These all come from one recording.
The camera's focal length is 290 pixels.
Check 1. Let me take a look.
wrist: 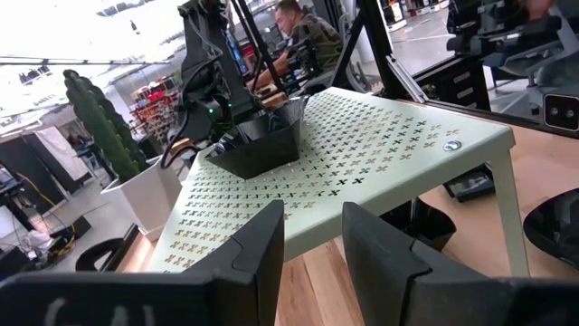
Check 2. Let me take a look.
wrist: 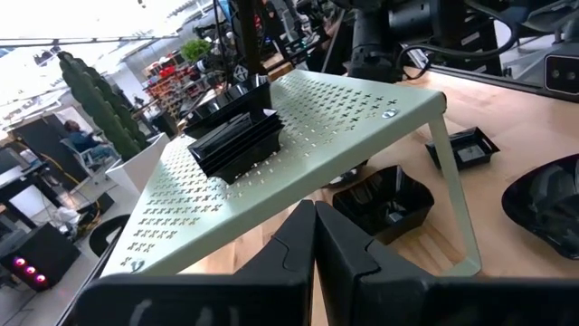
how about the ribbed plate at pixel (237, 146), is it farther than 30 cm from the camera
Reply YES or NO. NO
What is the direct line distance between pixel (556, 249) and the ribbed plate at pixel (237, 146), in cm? 23.4 cm
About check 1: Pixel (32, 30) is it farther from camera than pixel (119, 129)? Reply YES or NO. YES
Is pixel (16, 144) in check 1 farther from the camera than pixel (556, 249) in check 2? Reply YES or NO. YES
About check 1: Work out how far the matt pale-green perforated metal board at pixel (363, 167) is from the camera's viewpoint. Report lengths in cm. 20.6 cm
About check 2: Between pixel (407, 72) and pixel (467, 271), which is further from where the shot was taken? Pixel (407, 72)
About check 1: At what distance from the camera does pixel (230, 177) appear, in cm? 30.1 cm
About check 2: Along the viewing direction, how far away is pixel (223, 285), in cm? 3.4 cm
